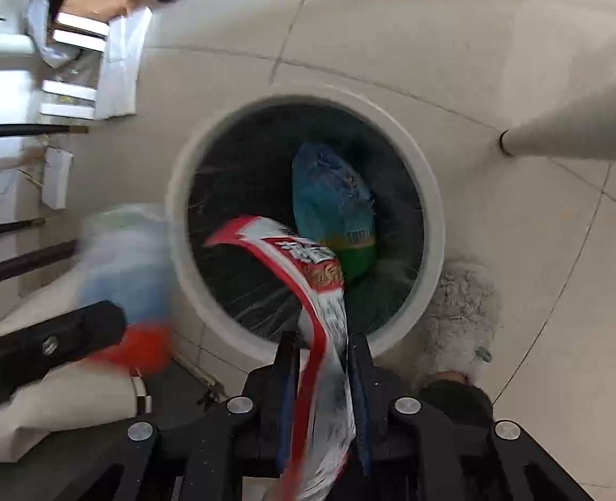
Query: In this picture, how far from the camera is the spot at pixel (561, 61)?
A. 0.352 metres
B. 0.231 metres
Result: A. 0.352 metres
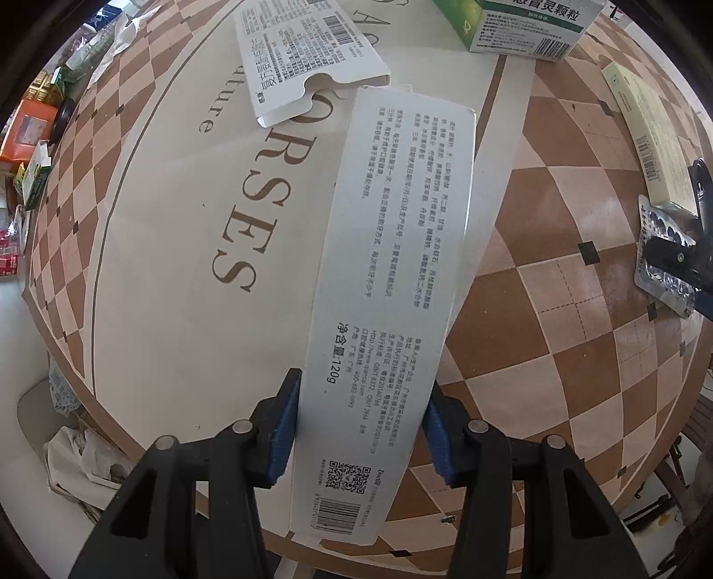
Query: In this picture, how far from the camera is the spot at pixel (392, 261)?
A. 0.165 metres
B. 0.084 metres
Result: B. 0.084 metres
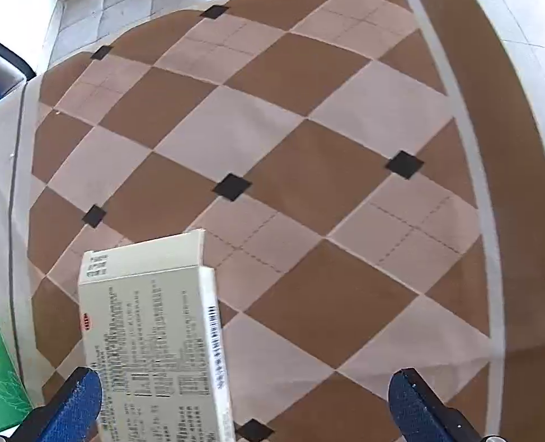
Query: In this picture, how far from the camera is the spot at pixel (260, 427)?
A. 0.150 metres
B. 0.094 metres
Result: A. 0.150 metres
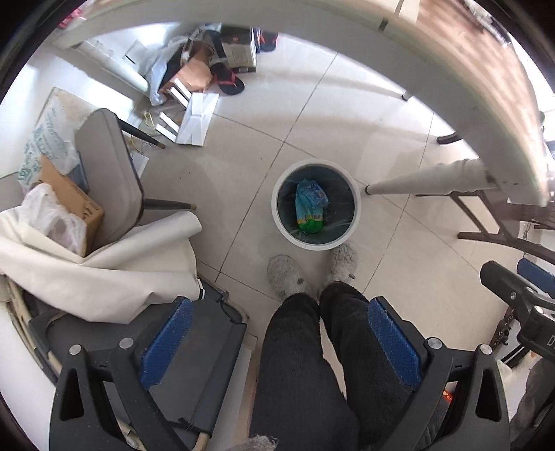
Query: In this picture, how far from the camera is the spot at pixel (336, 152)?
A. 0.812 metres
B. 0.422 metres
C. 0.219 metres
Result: A. 0.812 metres
